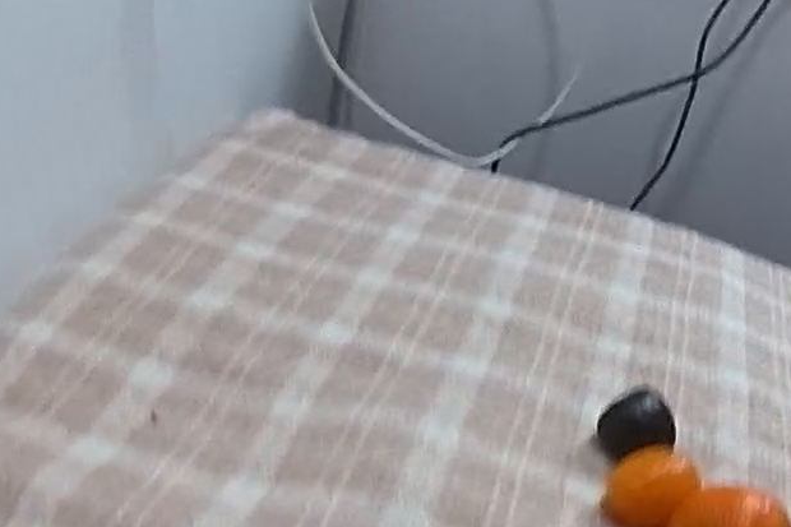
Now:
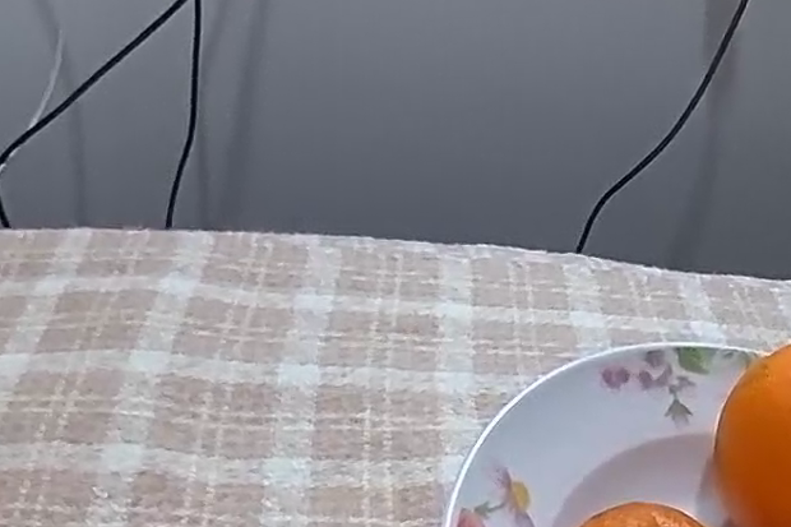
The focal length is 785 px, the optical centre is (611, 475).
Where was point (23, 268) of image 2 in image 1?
[604, 229]
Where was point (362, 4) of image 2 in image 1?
out of view
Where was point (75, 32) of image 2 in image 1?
[573, 52]
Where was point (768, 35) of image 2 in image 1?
out of view
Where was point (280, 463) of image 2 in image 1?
out of view
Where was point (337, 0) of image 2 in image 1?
out of view
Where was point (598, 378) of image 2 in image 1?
out of view
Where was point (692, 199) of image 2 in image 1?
out of view
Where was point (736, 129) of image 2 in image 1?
out of view
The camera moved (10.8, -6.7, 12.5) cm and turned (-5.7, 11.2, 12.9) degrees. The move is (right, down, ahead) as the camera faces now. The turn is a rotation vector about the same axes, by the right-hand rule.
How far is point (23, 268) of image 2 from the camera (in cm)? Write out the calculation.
In image 1: (604, 229)
Lens distortion: too large to triangulate
Depth by eye: about 21.5 cm
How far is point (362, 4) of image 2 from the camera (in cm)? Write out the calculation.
In image 1: out of view, so can't triangulate
Depth by eye: about 34.1 cm
